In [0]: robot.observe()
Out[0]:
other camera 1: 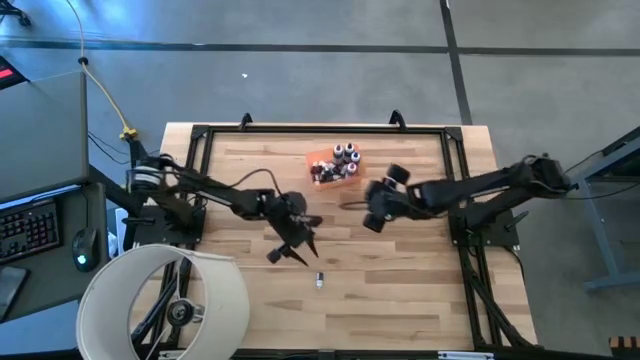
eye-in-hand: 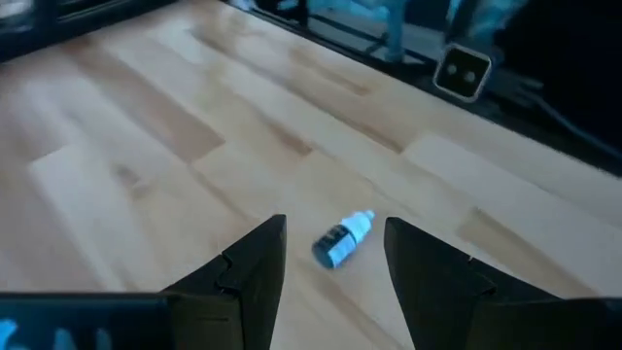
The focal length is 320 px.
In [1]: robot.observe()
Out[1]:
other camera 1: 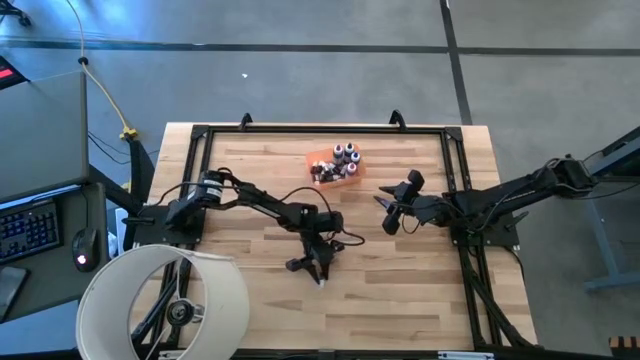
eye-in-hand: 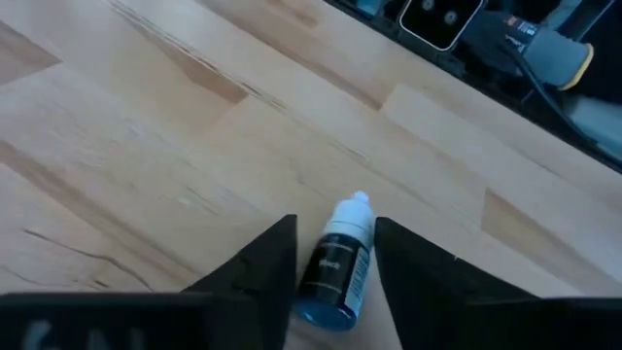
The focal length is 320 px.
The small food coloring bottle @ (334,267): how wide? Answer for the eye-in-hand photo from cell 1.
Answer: approx. 0.018 m
